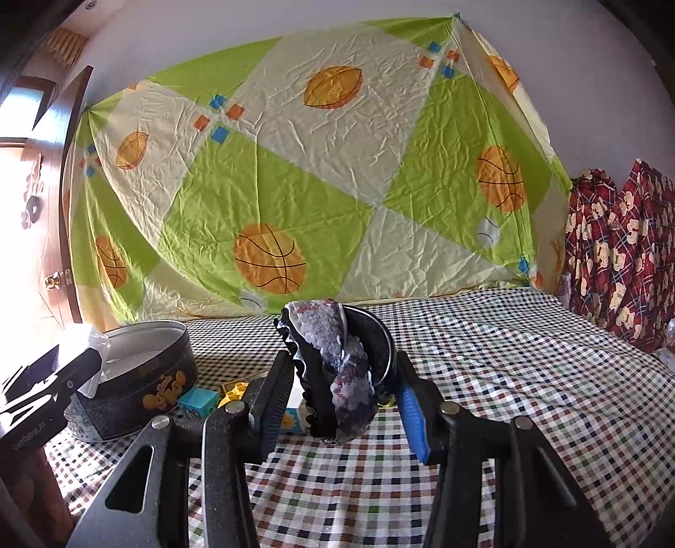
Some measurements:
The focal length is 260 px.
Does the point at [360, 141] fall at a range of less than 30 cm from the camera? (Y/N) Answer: N.
